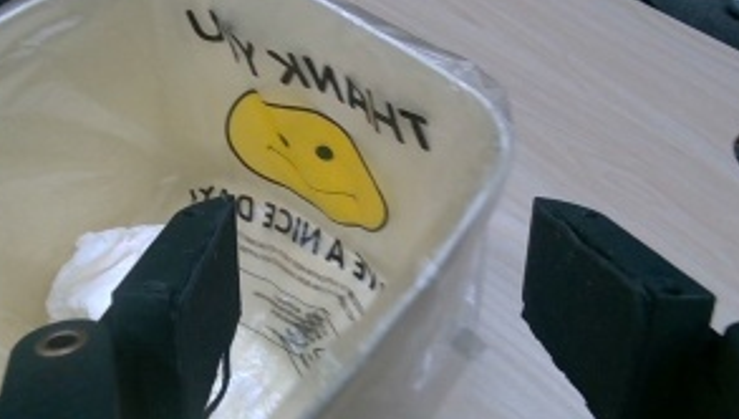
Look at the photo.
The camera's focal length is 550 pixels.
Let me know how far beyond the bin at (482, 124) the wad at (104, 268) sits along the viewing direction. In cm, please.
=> 8.7 centimetres.
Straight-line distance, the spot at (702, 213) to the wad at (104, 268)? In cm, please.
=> 32.8 centimetres.
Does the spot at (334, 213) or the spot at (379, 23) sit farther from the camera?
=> The spot at (334, 213).
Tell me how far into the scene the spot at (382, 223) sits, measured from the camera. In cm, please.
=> 23.8 centimetres.
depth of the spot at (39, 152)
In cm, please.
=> 20.3 centimetres.
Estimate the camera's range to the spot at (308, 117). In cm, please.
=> 22.6 centimetres.
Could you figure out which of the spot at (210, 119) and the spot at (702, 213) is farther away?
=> The spot at (702, 213).
